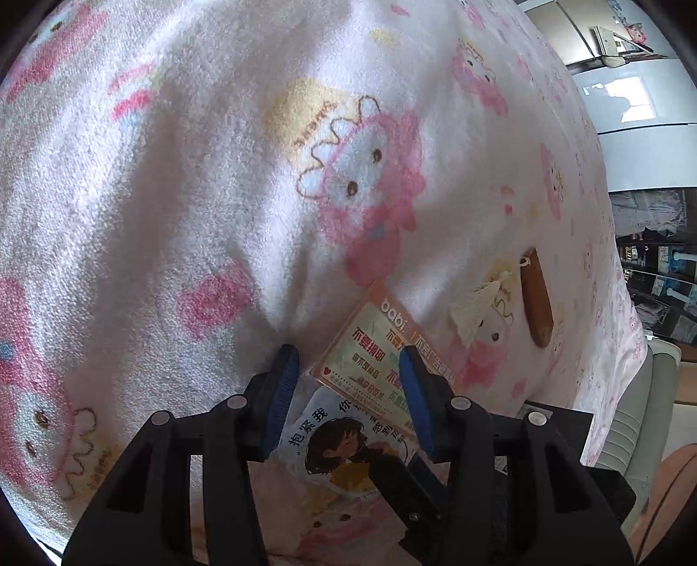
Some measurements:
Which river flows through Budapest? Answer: The Danube flows through Budapest.
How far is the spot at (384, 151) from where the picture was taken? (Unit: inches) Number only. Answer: 4.5
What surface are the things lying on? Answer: A soft white fabric with pink cartoon characters
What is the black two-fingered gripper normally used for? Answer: It is used for grasping and picking up objects.
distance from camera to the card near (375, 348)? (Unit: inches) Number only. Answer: 5.0
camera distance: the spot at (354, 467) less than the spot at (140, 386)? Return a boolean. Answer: false
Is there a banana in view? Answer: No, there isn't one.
